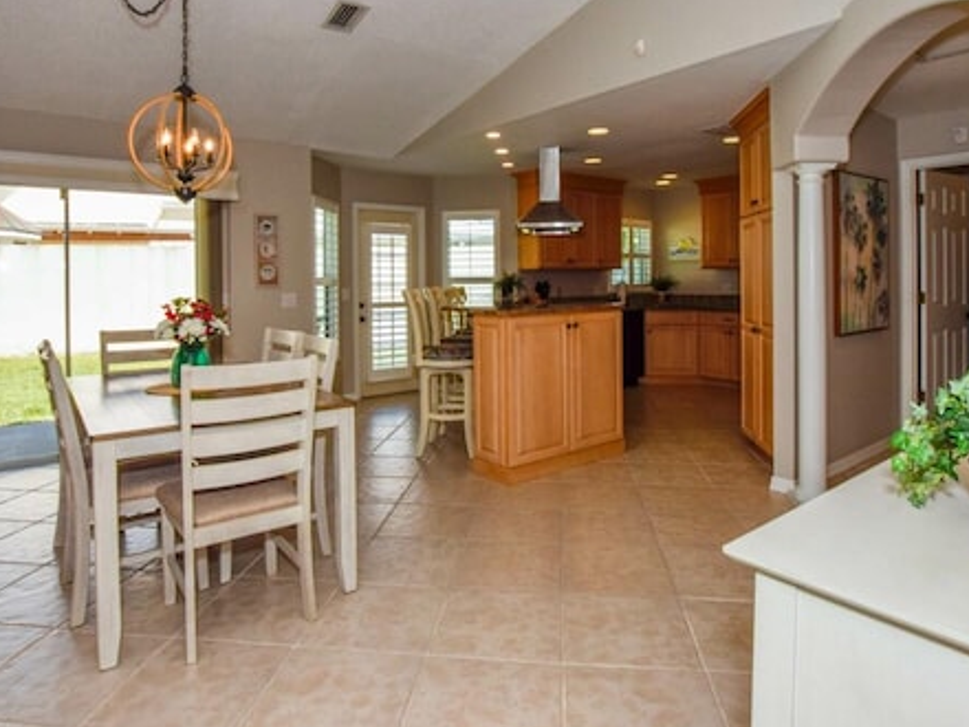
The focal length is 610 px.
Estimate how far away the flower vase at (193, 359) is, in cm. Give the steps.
Endpoints: (169, 374), (209, 346)
Real size ≈ 21.7 cm
Apparent size = √((209 - 169)² + (374 - 346)²) = 49 px
Depth = focal length × real size / apparent size = 610 × 21.7 / 49 = 270.1 cm
